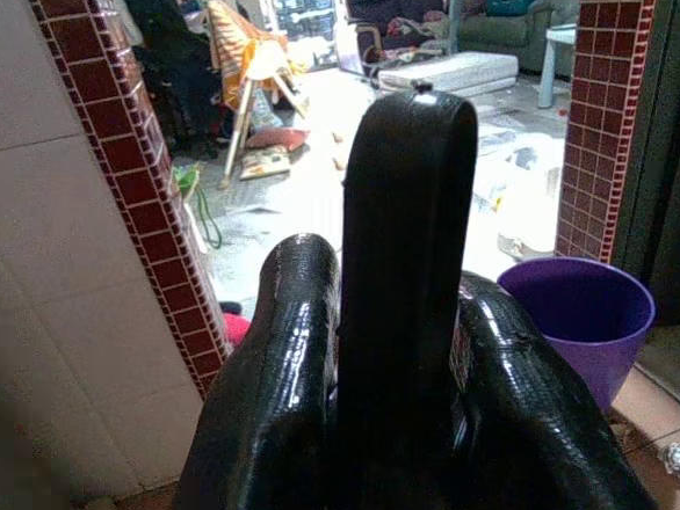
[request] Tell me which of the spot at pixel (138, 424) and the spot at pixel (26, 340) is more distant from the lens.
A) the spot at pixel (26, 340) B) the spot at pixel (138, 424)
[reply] B
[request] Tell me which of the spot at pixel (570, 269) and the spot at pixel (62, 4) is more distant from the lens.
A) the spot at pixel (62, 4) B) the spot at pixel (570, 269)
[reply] B
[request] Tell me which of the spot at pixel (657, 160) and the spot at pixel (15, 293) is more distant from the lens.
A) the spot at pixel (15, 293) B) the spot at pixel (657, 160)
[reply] B
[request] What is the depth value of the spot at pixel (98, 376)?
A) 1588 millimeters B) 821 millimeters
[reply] B
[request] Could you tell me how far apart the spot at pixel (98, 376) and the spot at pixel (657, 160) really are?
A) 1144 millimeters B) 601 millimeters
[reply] A
